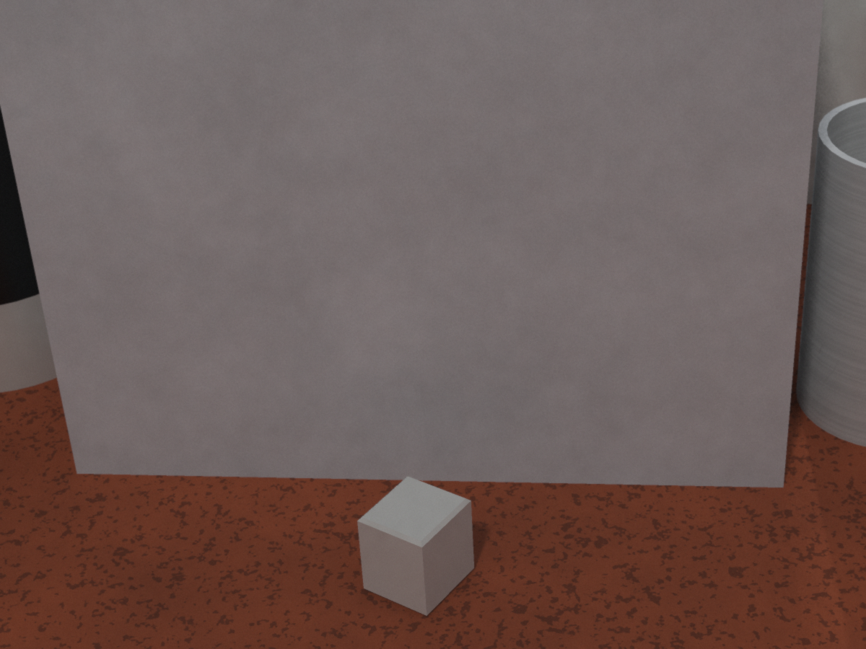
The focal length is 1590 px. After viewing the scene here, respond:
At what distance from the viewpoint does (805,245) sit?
0.72 meters

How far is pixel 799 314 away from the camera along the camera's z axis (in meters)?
0.67

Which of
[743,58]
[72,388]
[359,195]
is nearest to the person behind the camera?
[743,58]

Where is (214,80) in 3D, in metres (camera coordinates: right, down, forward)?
(-0.069, -0.078, 0.505)

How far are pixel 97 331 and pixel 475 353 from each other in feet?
0.44

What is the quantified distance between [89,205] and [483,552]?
0.18m

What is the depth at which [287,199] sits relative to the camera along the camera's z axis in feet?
1.72

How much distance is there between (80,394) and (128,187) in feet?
0.29

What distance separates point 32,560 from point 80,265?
4.11 inches

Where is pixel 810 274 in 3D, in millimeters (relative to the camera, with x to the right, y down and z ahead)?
(138, -18, 579)

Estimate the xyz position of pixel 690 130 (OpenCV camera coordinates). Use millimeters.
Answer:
(81, -61, 498)

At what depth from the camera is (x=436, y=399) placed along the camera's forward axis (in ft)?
1.84

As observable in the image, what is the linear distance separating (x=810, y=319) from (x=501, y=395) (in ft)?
0.40

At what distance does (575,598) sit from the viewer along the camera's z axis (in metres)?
0.52

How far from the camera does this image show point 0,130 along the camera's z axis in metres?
0.59

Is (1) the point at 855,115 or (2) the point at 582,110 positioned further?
(1) the point at 855,115

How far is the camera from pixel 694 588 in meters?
0.52

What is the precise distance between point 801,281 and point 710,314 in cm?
17.1

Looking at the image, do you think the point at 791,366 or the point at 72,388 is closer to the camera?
the point at 791,366

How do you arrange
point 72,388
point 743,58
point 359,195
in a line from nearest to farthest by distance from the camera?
point 743,58 < point 359,195 < point 72,388

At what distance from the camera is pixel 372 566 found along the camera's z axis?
1.711 ft

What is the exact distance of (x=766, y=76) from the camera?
0.49 meters

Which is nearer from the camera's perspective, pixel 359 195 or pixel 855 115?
pixel 359 195
